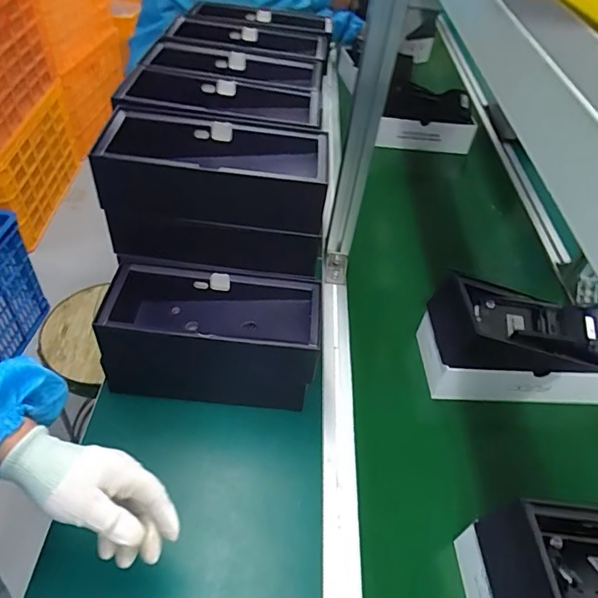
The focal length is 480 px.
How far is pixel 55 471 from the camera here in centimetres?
38.2

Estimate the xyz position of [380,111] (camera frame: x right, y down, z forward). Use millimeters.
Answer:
(169, -390, 997)

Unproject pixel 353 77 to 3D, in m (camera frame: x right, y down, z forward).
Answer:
(0.150, -0.606, 1.314)

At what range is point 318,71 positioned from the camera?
76.1cm

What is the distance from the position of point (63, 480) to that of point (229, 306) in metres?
0.295

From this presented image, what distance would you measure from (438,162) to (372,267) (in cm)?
38.7

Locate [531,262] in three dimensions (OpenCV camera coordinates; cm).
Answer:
(47.0, -7.4, 96.8)

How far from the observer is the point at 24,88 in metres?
1.645

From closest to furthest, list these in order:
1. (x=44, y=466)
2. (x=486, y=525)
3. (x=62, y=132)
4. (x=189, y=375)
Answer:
1. (x=44, y=466)
2. (x=486, y=525)
3. (x=189, y=375)
4. (x=62, y=132)

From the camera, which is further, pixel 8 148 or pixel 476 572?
pixel 8 148

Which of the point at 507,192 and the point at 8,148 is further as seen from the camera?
the point at 8,148

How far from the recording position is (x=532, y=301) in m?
0.678

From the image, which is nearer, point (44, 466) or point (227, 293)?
point (44, 466)

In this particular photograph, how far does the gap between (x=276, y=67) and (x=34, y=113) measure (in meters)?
1.395

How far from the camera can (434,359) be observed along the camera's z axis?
662 millimetres

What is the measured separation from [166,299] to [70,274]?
178.6 centimetres

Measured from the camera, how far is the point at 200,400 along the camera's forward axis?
0.632 meters

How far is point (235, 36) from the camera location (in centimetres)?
82.2

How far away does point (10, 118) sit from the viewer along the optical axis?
1.578 metres

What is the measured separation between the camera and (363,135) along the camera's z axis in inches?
42.83

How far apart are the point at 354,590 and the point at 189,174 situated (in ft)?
1.559

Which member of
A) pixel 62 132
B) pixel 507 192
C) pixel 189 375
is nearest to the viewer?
pixel 189 375

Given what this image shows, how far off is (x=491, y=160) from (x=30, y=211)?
1.582m
